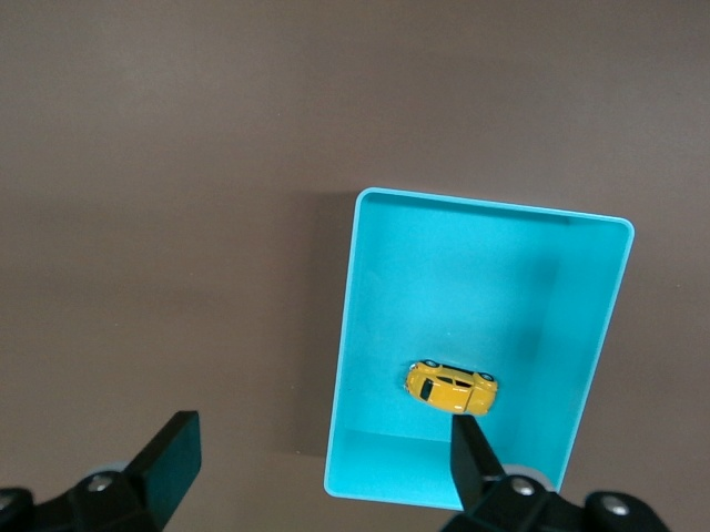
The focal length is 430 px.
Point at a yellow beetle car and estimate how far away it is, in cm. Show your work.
Location: (449, 388)
Edges: (406, 378), (493, 398)
Size in pixels = √((493 − 406)² + (398 − 378)²) = 89 px
Physical size ≈ 10.4 cm
Depth = focal length × physical size / size in pixels = 430 × 10.4 / 89 = 50.2 cm
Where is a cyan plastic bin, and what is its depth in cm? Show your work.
Location: (499, 288)
Edges: (341, 340), (593, 369)
Size in pixels = √((593 − 341)² + (369 − 340)²) = 254 px
Physical size ≈ 26.4 cm
Depth = focal length × physical size / size in pixels = 430 × 26.4 / 254 = 44.7 cm
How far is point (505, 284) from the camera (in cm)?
48.7
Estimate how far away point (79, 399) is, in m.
0.54
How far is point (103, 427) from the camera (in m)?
0.55
